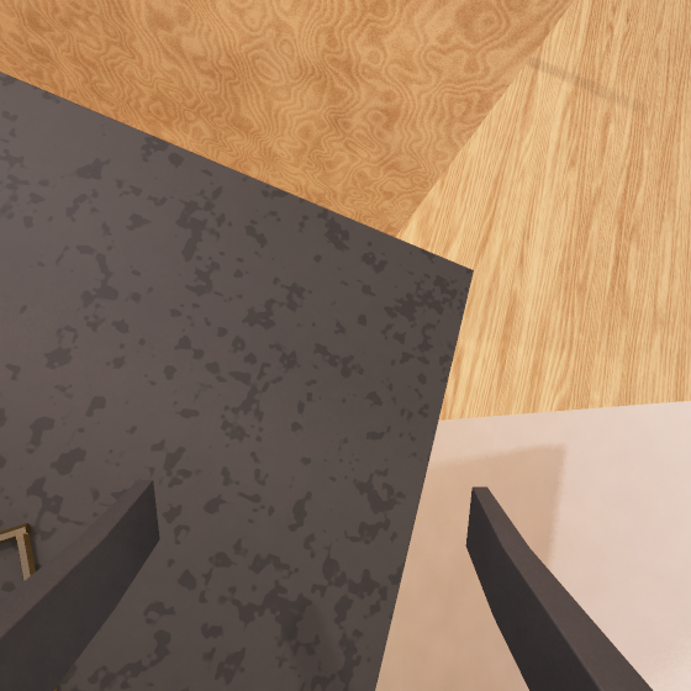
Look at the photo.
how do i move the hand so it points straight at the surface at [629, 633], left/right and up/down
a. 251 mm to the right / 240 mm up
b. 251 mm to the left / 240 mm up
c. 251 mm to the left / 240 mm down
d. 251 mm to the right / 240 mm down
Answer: d
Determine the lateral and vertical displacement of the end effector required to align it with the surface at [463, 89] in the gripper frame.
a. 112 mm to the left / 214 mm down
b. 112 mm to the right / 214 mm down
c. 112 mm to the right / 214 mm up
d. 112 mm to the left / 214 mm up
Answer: c
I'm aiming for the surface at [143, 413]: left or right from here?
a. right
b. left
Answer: b
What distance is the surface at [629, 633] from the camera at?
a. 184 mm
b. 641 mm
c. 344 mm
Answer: c
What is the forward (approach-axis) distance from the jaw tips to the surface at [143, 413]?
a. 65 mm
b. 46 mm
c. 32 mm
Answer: a
